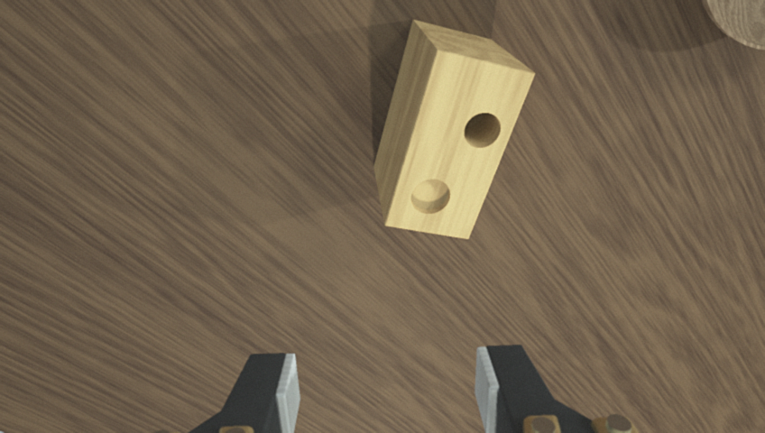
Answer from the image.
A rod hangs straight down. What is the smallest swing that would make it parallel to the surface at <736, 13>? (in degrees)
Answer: 55 deg
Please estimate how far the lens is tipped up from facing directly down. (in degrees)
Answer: 32 deg
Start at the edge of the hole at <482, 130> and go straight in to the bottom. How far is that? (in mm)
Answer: 29 millimeters
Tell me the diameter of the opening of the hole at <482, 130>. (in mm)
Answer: 19 millimeters
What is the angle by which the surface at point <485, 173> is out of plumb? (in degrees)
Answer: 90 deg
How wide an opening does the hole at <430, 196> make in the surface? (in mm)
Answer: 21 millimeters
